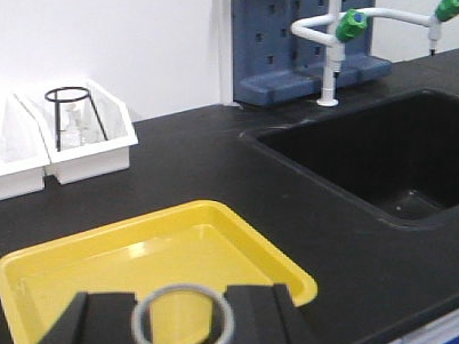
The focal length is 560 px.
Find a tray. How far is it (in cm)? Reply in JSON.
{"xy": [196, 241], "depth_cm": 78.9}
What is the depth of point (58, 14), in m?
1.058
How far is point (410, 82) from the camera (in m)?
1.351
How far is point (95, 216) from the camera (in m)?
0.864
